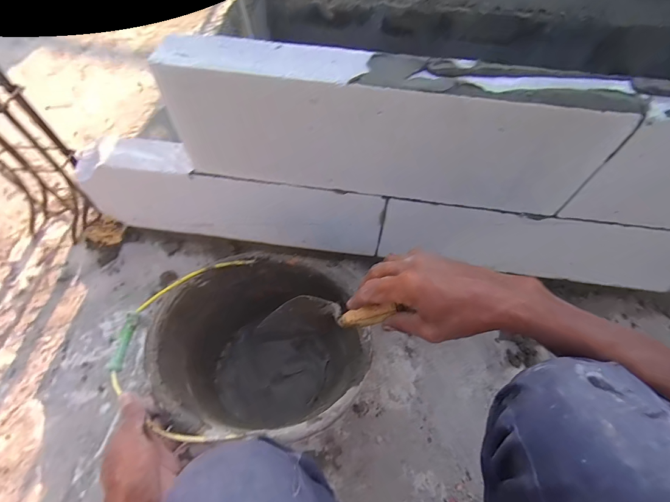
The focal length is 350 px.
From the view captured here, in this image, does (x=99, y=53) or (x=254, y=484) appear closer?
(x=254, y=484)

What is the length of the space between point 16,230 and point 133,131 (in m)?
0.36

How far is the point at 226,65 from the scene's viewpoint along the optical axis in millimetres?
427

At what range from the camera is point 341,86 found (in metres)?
0.41

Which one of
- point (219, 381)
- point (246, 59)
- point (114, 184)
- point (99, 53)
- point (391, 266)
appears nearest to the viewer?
point (391, 266)

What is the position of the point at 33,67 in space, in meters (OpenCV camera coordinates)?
(-0.930, -0.568, 1.078)

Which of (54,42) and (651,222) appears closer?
(651,222)

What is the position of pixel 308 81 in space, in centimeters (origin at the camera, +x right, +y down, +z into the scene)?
(-3.2, -20.4, 41.9)

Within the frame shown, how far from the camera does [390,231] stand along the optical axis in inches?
28.04

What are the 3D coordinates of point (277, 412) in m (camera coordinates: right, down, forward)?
(-0.094, 0.267, 0.577)

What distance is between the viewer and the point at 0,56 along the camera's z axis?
109.4 cm

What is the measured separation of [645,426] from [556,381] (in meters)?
0.05

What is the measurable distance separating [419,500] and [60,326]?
2.416 ft

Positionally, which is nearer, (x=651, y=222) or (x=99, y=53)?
(x=651, y=222)

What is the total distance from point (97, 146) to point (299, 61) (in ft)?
1.46

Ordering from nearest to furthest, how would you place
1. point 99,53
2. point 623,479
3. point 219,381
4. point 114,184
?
1. point 623,479
2. point 219,381
3. point 114,184
4. point 99,53

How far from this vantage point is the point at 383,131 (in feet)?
1.57

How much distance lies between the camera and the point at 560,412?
9.32 inches

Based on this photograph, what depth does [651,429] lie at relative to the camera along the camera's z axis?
219mm

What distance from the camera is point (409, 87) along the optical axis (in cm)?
41.5

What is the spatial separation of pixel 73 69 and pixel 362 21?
133.5 centimetres

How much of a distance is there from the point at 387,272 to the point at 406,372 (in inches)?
14.56

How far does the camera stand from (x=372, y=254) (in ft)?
2.45
